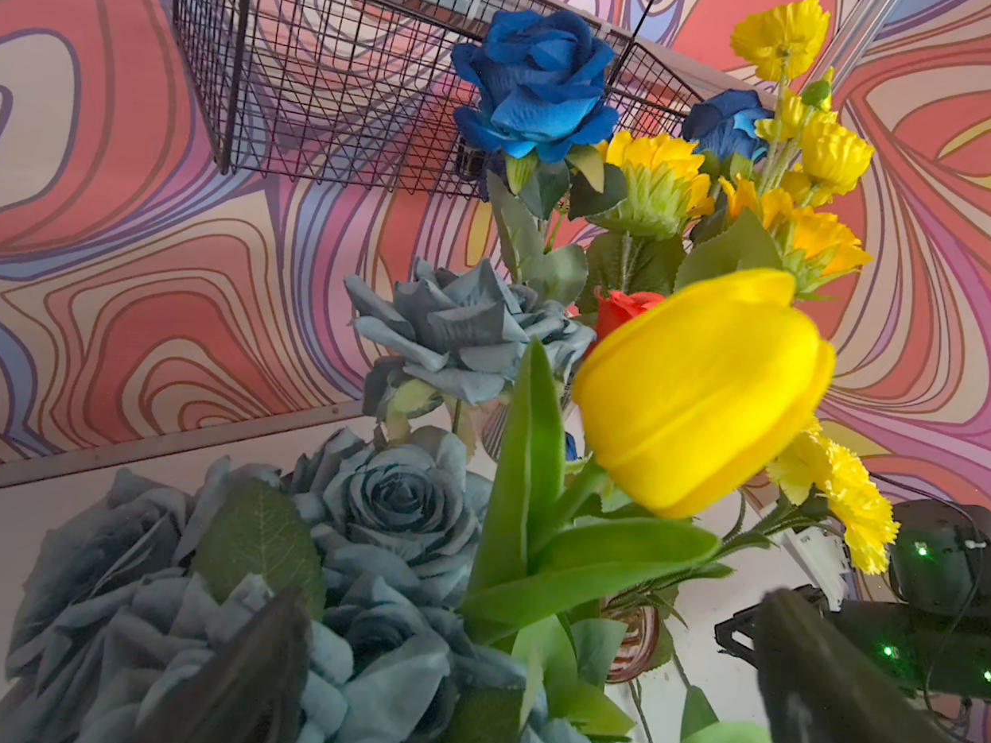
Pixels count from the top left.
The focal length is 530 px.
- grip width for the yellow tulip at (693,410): 0.041 m
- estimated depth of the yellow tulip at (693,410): 0.086 m
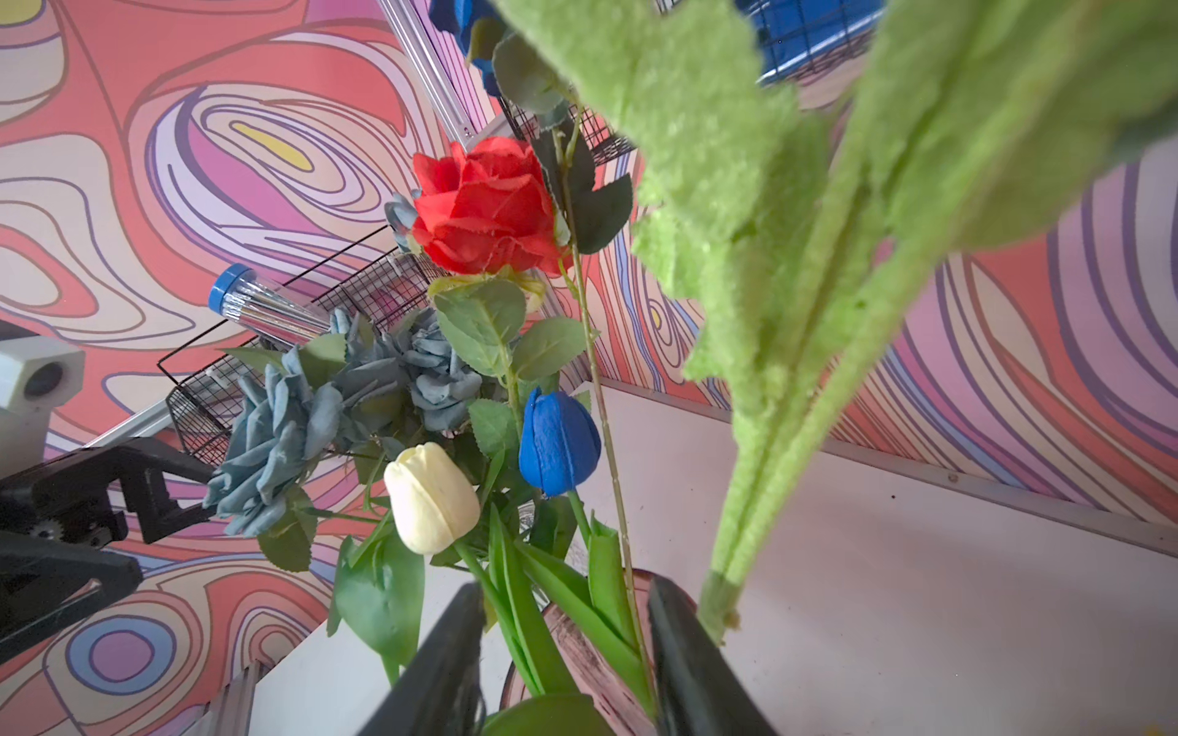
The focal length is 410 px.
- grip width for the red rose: 0.062 m
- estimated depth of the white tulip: 0.176 m
